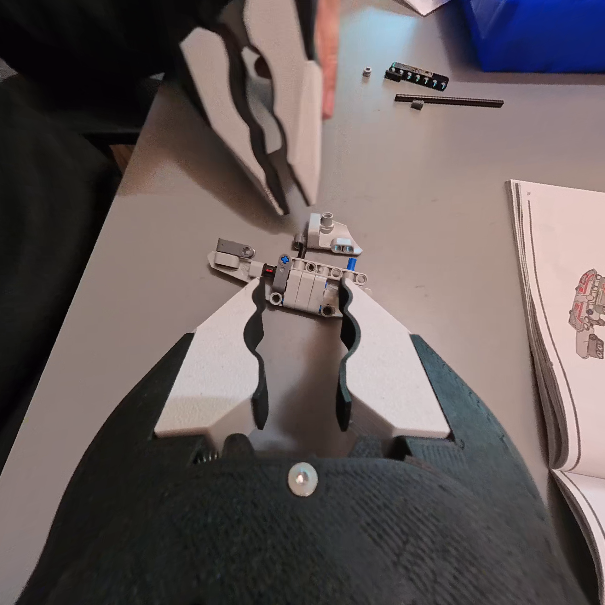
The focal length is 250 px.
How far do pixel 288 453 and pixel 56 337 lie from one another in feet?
0.525

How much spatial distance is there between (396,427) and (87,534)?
2.56 inches

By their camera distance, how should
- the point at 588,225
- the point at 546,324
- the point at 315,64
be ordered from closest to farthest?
the point at 315,64 → the point at 546,324 → the point at 588,225

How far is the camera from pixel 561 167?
20.5 centimetres

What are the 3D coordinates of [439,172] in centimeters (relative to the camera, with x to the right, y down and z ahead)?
(10.9, -10.4, 20.3)

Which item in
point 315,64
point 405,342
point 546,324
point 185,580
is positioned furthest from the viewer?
point 546,324

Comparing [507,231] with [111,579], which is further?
[507,231]

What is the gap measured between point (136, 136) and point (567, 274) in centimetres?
39.7

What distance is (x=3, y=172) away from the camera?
6.06 inches

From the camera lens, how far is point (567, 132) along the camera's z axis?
21.9 centimetres

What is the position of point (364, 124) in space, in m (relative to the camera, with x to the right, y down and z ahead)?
(0.053, -0.155, 0.220)

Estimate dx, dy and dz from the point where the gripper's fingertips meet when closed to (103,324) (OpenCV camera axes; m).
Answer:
(-0.124, 0.028, 0.005)

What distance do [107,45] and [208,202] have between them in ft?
0.566

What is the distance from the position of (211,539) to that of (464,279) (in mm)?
188

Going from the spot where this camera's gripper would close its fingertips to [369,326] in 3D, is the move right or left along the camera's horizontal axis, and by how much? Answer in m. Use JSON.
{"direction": "right", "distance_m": 0.025}

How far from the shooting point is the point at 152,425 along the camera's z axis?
0.063m

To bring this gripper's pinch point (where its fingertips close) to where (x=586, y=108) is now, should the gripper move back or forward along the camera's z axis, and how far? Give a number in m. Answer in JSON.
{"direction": "forward", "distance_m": 0.077}

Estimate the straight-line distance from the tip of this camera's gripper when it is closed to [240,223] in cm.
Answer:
7.0

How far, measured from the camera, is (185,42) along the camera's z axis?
139 mm

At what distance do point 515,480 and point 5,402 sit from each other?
0.228 m

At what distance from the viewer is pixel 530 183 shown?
196 millimetres

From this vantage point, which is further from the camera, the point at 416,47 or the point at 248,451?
the point at 416,47

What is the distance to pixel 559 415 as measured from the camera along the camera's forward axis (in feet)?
0.438

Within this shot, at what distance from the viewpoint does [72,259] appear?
0.170 m

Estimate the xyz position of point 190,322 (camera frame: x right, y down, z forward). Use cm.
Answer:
(-7.0, 1.3, 15.9)

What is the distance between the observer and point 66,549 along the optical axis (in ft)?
0.144

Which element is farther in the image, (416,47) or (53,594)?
(416,47)
